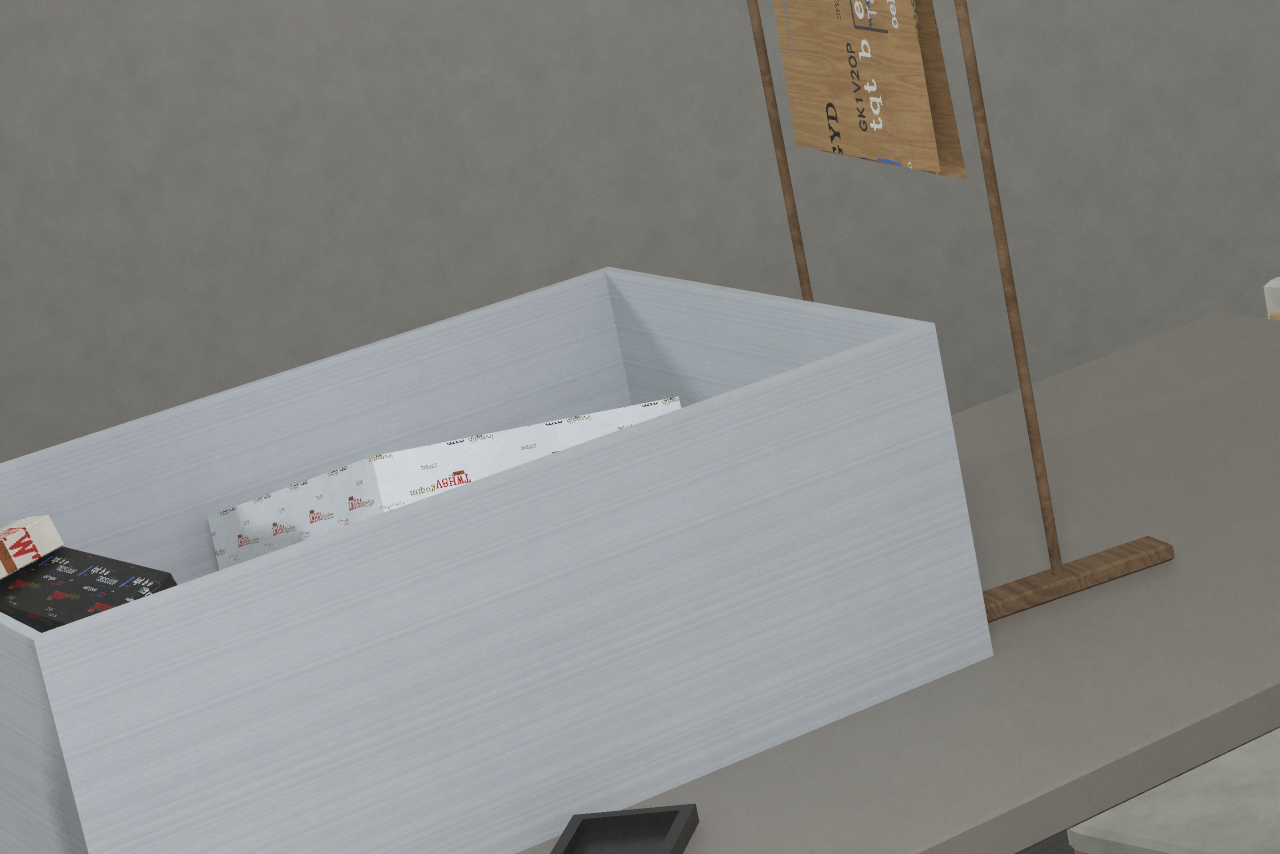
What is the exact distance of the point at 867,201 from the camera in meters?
5.29

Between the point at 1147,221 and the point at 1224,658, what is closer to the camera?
the point at 1224,658

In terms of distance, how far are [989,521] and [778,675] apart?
0.39m

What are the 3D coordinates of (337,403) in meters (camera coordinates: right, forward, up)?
(-0.208, 2.254, 0.016)

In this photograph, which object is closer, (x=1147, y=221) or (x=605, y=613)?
(x=605, y=613)

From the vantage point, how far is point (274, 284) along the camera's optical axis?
5.38 metres

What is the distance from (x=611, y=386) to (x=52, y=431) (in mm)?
3250

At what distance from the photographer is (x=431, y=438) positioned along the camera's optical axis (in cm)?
229.5

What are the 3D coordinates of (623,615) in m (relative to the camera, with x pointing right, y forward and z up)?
(-0.010, 1.931, -0.111)

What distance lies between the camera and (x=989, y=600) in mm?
2141

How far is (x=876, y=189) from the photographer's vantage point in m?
5.29

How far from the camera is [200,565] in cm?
221.7

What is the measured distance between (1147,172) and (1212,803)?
8.051ft

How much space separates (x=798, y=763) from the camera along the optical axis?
1.96 meters

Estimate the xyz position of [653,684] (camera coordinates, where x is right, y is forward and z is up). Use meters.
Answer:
(0.008, 1.948, -0.153)

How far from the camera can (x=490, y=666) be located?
188.9 centimetres

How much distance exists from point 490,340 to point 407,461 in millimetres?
373

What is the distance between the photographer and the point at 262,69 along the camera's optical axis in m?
5.29

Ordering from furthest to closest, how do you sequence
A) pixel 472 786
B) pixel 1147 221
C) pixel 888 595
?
pixel 1147 221 > pixel 888 595 > pixel 472 786

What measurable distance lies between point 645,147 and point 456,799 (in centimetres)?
346.5

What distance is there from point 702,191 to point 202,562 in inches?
123.84

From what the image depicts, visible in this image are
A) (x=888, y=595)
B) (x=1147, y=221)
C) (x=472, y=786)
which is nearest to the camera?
(x=472, y=786)

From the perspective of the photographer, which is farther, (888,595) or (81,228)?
(81,228)
